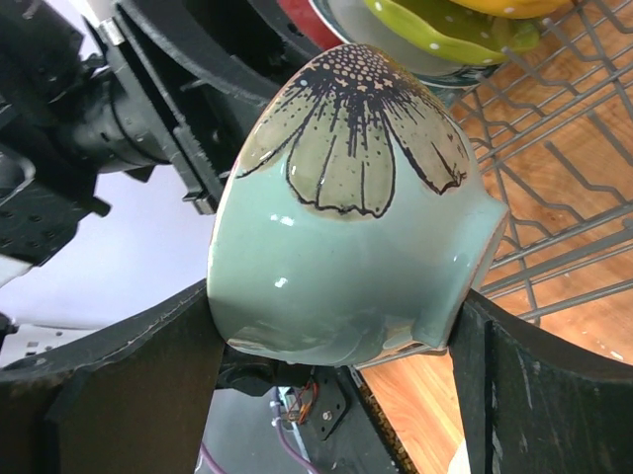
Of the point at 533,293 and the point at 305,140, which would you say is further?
the point at 533,293

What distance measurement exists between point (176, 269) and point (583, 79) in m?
0.689

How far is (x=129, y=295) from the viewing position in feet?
2.582

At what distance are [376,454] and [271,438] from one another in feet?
0.743

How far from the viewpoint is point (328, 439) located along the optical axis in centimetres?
52.0

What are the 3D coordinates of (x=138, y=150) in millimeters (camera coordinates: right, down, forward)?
(-91, -45, 228)

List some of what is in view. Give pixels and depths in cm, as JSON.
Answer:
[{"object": "pale green bowl", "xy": [354, 257], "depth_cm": 10.9}]

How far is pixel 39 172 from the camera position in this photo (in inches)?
9.73

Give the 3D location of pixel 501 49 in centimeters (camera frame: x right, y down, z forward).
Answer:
(14.8, -14.9, 32.3)

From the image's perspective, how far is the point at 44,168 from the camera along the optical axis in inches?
9.81

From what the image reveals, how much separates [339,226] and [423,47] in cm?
27.1

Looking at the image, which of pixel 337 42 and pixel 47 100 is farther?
pixel 337 42

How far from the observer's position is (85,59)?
0.232 metres

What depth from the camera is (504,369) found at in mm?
84

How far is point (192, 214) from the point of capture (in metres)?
0.751

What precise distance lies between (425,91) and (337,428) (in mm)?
472

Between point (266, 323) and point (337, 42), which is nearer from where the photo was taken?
point (266, 323)

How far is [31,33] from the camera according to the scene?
207 mm
